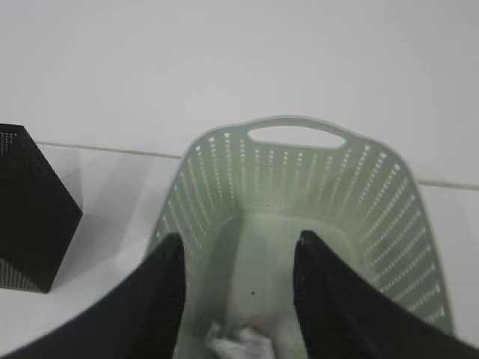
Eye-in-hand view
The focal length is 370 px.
The remaining forward travel before the fingers are even with the crumpled paper at x=239, y=345 is 8 cm.
To point right at the crumpled paper at x=239, y=345, I need to shift 0 cm right and 14 cm down.
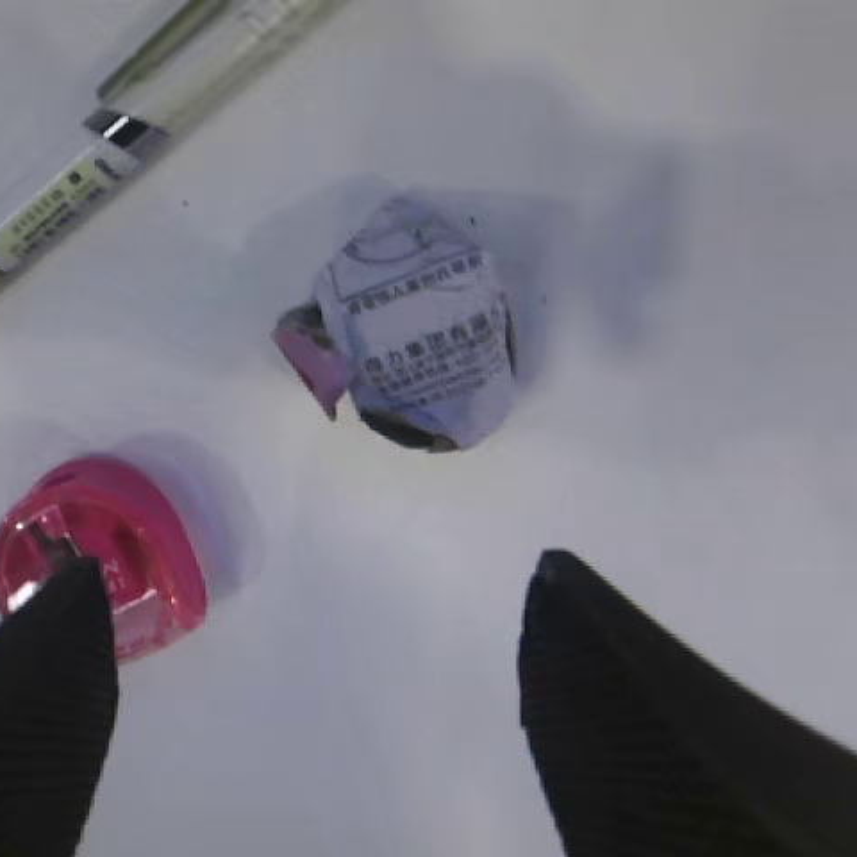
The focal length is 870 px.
The remaining forward travel before the fingers are even with the paper ball at x=422, y=350 is 4 cm.
To point right at the paper ball at x=422, y=350, I need to shift 2 cm right and 2 cm up.
